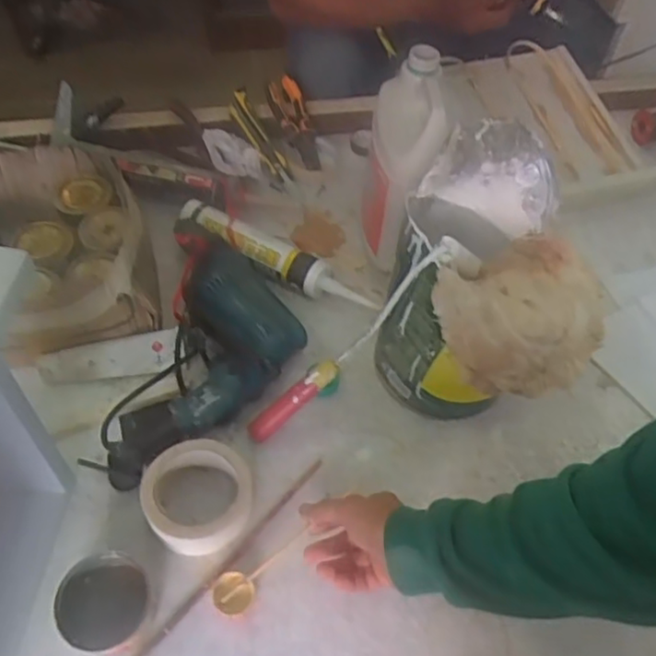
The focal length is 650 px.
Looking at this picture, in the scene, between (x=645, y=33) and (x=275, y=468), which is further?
(x=645, y=33)

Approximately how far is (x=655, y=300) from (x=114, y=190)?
2.390 feet

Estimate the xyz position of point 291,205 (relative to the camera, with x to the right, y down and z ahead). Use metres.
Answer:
(-0.051, -0.174, 0.920)

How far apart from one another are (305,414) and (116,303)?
0.245m

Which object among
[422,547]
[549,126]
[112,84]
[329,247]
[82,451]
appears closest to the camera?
[422,547]

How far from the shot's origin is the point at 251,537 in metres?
0.665

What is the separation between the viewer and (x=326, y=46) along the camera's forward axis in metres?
1.082

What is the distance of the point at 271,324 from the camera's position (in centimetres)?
74.7

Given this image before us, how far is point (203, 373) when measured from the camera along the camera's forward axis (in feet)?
2.508

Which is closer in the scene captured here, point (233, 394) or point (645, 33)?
point (233, 394)

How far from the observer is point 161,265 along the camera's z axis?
3.030 feet

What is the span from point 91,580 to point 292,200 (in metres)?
0.554

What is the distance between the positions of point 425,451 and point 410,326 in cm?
14.5

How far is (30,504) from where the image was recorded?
65.1cm

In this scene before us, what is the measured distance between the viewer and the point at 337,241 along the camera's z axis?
0.912 meters

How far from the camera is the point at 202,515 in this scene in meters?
0.689

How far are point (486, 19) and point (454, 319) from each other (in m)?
0.537

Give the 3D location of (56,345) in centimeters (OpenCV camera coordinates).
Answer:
(-30.7, 1.9, 73.7)

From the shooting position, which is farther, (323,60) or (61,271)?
(323,60)

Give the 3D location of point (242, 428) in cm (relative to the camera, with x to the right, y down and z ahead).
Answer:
(-9.4, 11.1, 71.9)

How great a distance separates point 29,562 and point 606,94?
42.98 inches

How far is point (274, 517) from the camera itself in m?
0.674

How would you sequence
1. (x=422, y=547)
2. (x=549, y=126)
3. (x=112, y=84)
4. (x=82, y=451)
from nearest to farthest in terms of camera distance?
(x=422, y=547)
(x=82, y=451)
(x=549, y=126)
(x=112, y=84)
